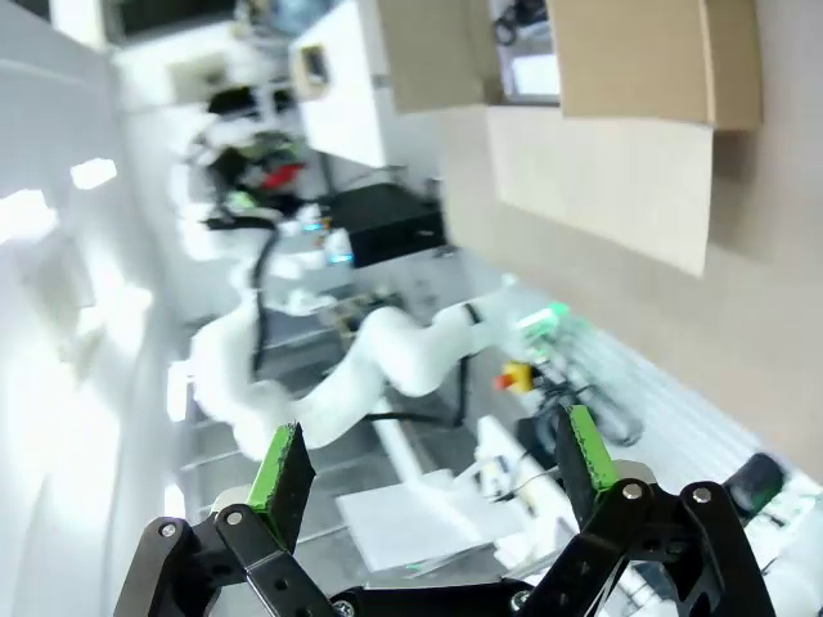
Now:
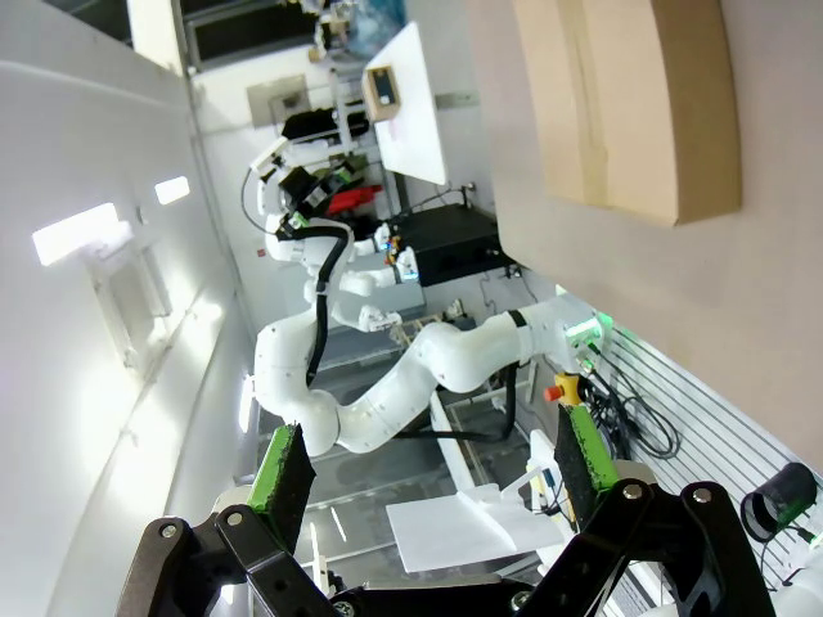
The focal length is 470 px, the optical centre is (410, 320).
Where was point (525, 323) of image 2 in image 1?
[479, 319]
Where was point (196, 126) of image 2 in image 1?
[116, 105]
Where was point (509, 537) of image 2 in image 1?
[473, 528]
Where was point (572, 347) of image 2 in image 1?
[525, 338]
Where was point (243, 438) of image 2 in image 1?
[178, 428]
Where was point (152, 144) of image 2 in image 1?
[75, 128]
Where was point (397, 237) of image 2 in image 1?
[329, 218]
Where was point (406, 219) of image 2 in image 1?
[335, 199]
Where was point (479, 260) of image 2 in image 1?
[410, 241]
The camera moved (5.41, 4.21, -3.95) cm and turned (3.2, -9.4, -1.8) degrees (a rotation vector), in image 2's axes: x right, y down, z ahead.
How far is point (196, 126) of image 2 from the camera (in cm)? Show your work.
Same point in image 1: (116, 105)
Lens distortion: too large to triangulate
Depth ≈ 546.5 cm
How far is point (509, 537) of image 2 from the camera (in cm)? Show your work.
Same point in image 1: (473, 528)
Lens distortion: too large to triangulate
Depth ≈ 96.9 cm
